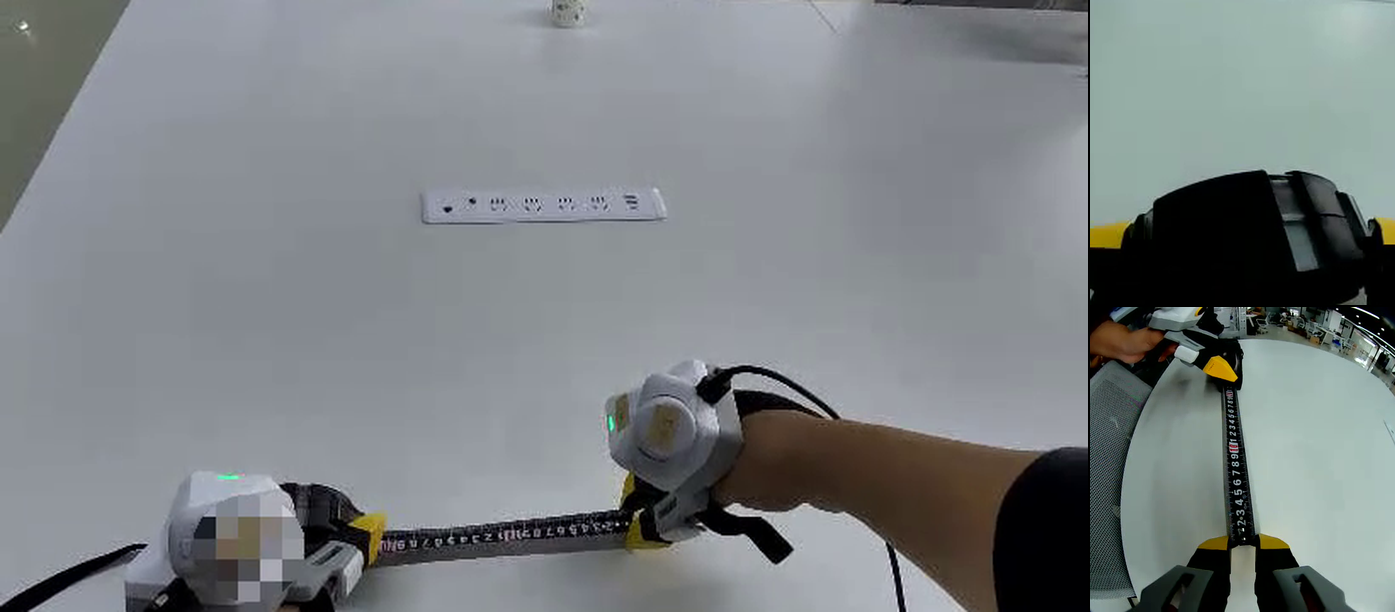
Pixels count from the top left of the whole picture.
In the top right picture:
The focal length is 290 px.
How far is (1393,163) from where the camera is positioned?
19.7cm

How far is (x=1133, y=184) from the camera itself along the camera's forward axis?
7.04 inches

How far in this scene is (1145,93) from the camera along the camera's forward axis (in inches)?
9.32

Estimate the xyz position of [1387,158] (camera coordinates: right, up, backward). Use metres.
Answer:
(0.110, -0.008, -0.200)

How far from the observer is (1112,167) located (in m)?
0.186

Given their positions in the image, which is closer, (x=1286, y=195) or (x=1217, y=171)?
(x=1286, y=195)

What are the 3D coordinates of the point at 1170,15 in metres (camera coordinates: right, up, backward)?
(-0.102, 0.181, -0.345)

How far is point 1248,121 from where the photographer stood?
221mm

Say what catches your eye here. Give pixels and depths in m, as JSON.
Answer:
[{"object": "black tape measure", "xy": [1246, 257], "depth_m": 0.072}]

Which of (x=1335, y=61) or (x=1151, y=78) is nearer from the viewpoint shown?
(x=1151, y=78)

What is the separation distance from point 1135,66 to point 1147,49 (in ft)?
0.114

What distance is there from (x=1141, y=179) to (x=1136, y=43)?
0.612ft

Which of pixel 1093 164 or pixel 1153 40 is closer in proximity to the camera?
pixel 1093 164

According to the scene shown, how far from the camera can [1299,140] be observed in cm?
21.0

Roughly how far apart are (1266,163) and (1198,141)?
52 mm

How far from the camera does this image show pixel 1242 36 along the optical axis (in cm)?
30.9

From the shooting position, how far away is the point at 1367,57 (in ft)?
0.974

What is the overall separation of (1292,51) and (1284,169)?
0.524 ft
